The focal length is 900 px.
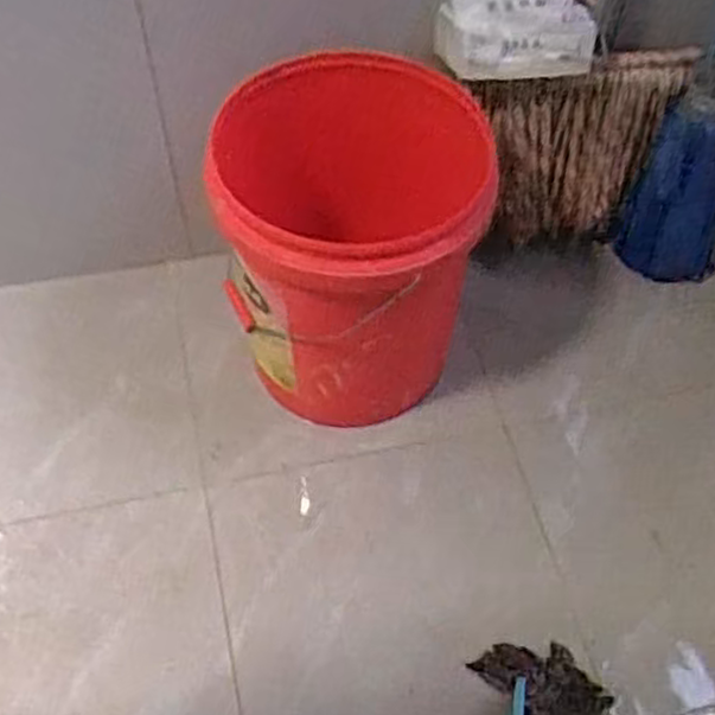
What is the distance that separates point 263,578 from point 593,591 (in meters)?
0.38

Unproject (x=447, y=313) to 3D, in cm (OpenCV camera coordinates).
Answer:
(9.7, -4.7, 96.7)

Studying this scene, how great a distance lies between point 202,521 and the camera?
1063mm

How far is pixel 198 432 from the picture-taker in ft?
3.69

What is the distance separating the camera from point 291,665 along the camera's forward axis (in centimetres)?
98.3

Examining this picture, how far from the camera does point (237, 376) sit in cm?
114.7

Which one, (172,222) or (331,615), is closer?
(331,615)

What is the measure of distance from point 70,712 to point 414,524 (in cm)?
43.8

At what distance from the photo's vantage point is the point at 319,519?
3.566 ft

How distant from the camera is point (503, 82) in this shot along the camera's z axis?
1042mm

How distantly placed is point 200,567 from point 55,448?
0.826ft

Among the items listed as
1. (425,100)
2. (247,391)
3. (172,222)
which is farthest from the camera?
(172,222)

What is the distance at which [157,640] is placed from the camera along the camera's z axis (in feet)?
3.25

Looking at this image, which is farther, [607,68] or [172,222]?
[172,222]

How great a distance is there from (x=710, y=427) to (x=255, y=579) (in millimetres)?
601

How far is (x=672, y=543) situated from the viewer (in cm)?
105.8

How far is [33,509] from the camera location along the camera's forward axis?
1077 millimetres

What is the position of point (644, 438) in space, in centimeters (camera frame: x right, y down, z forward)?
(36.6, 10.3, 113.3)

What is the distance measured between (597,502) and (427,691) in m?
0.31

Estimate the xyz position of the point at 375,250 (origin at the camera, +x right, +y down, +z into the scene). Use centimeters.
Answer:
(1.7, -10.1, 85.7)

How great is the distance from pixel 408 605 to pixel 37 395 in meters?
0.55

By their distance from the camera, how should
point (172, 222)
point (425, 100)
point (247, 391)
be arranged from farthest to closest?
point (172, 222) > point (247, 391) > point (425, 100)
